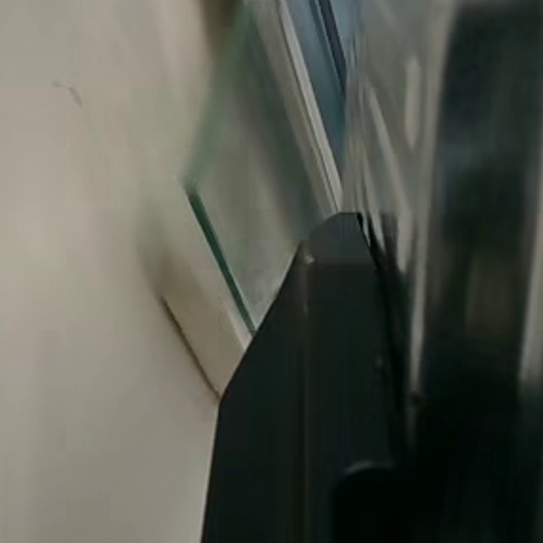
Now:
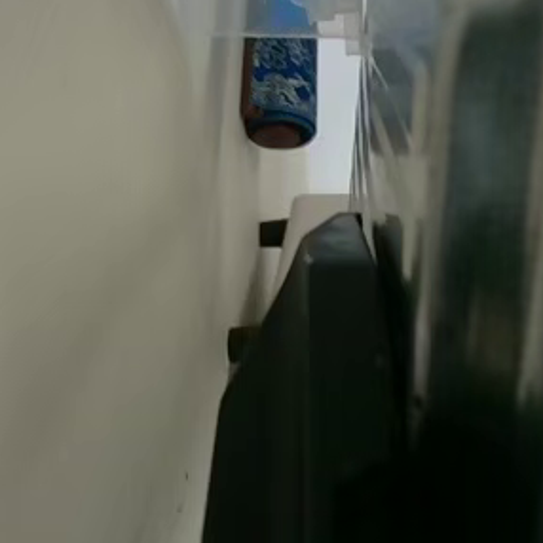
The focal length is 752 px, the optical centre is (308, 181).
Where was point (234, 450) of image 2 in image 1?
on the gripper
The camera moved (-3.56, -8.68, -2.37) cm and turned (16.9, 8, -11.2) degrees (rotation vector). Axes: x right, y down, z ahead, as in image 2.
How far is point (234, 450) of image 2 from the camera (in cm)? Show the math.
Same point in image 1: it moves with the camera, so can't triangulate
Depth by eye ≈ 6.2 cm
